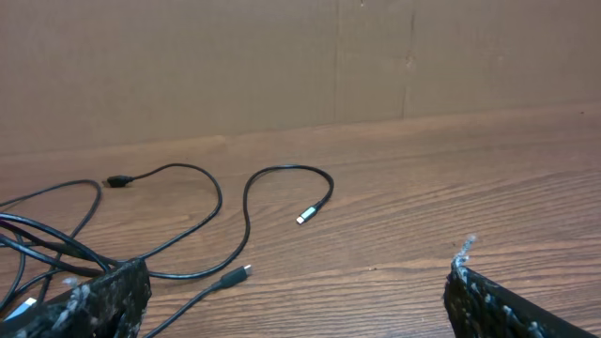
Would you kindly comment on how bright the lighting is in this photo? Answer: The lighting is fairly dim and even.
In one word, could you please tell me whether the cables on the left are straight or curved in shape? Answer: Curved
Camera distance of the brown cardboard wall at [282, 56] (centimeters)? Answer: 55.1
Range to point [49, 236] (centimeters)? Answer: 36.6
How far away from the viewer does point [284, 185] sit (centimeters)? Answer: 43.9
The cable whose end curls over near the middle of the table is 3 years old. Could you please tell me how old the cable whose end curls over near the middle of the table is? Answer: 3 years old
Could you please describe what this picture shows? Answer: Several dark cables with connectors lie on a brown wood-grain surface in front of a plain brown wall, with the tips of a gripper visible at the bottom edge.
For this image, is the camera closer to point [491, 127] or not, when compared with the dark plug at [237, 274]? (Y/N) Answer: N
